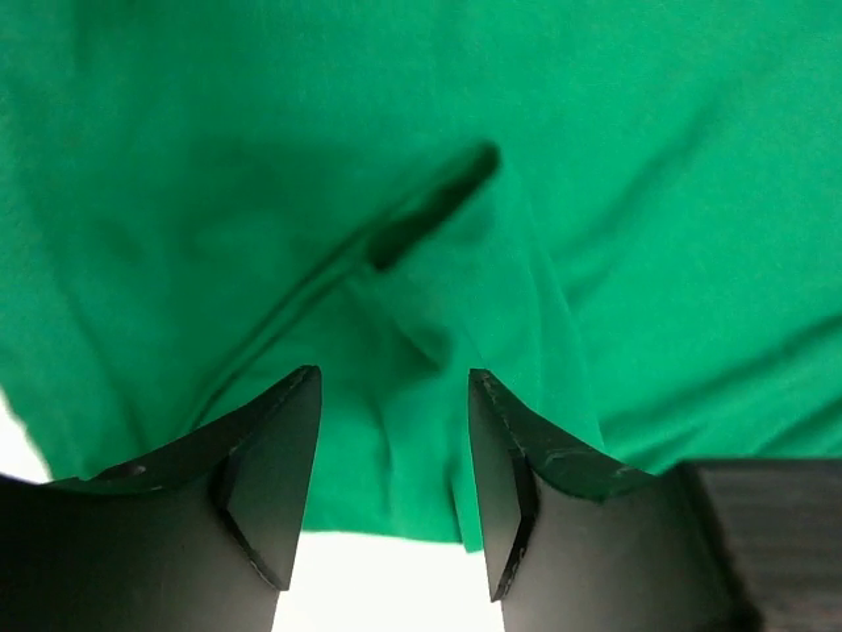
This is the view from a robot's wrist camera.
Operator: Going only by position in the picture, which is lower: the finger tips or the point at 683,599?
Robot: The point at 683,599
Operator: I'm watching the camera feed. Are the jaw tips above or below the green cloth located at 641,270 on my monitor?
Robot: Below
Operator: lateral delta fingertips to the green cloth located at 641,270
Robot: Right by 3.7 in
